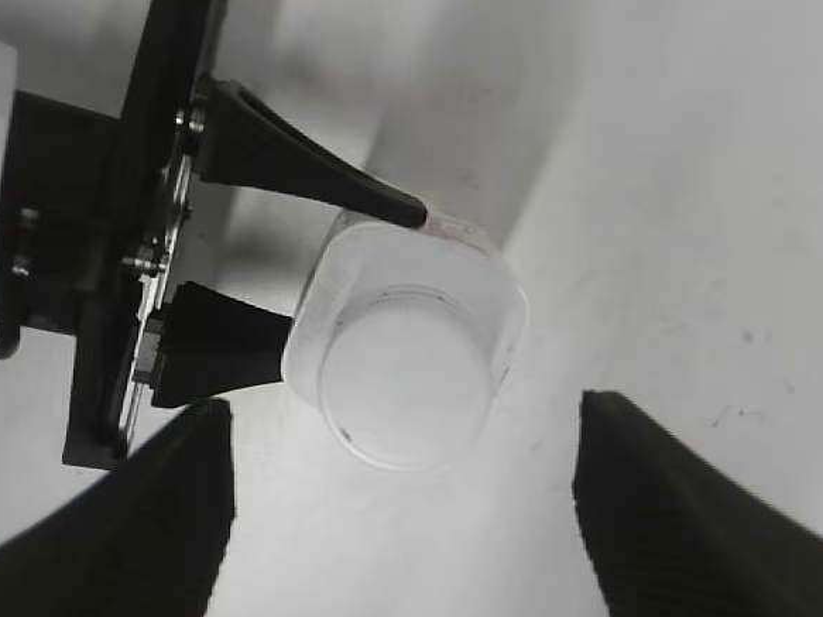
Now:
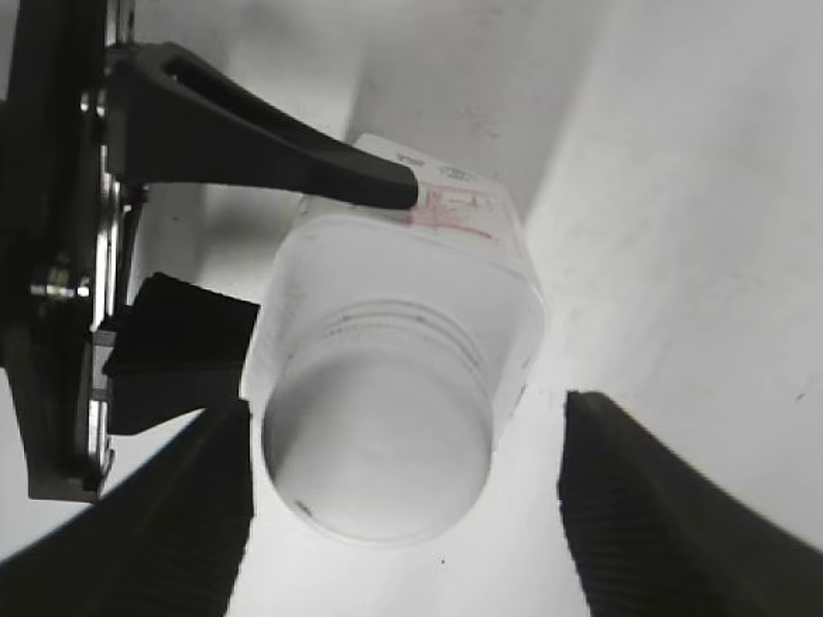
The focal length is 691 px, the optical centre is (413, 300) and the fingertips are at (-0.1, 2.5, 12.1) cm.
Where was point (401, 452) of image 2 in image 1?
[426, 392]
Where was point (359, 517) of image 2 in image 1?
[388, 443]
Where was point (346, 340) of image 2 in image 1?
[388, 308]
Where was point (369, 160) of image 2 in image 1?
[389, 189]
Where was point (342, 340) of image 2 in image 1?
[384, 308]
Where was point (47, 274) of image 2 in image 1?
[136, 250]
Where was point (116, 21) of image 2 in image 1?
[204, 62]
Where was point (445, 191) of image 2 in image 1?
[443, 221]
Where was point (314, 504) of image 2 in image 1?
[353, 431]
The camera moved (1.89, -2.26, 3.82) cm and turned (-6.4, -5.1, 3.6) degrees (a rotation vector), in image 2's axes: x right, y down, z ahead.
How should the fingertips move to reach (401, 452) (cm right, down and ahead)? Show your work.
Same point in image 1: (426, 392)
Lens distortion: small
Without the rotation = (426, 392) rotated by (6.4, 5.1, -3.6) degrees = (491, 312)
Disparity in y = 312 - 452 = -140 px
Pixels from centre = 312 - 300 = 12 px
Depth = (focal length * move down - pixels from centre * move ahead) / disparity = (691 * (-2.26) - 12 * 3.82) / (-140) = (-1561.66 - 45.84) / (-140) = -1607.5 / (-140) = 11.5 cm
Right of the camera = (x - centre x) * depth / focal length = (401 - 413) * 11.5 / 691 = -0.2 cm
Down from the camera = (y - centre y) * depth / focal length = (452 - 300) * 11.5 / 691 = 2.5 cm
From the fingertips = (right, down, depth) - fingertips = (-0.2, 2.5, 11.5) - (-0.1, 2.5, 12.1) = (-0.1, 0.0, -0.6) cm
Is that point where the fingertips would close? yes
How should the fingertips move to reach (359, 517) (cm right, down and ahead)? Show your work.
Same point in image 1: (388, 443)
Lens distortion: small
Without the rotation = (388, 443) rotated by (6.4, 5.1, -3.6) degrees = (456, 363)
Disparity in y = 363 - 517 = -154 px
Pixels from centre = 363 - 300 = 63 px
Depth = (focal length * move down - pixels from centre * move ahead) / disparity = (691 * (-2.26) - 63 * 3.82) / (-154) = (-1561.66 - 240.66) / (-154) = -1802.32 / (-154) = 11.7 cm
Right of the camera = (x - centre x) * depth / focal length = (359 - 413) * 11.7 / 691 = -0.9 cm
Down from the camera = (y - centre y) * depth / focal length = (517 - 300) * 11.7 / 691 = 3.7 cm
From the fingertips = (right, down, depth) - fingertips = (-0.9, 3.7, 11.7) - (-0.1, 2.5, 12.1) = (-0.8, 1.2, -0.4) cm
Is that point where the fingertips would close? yes
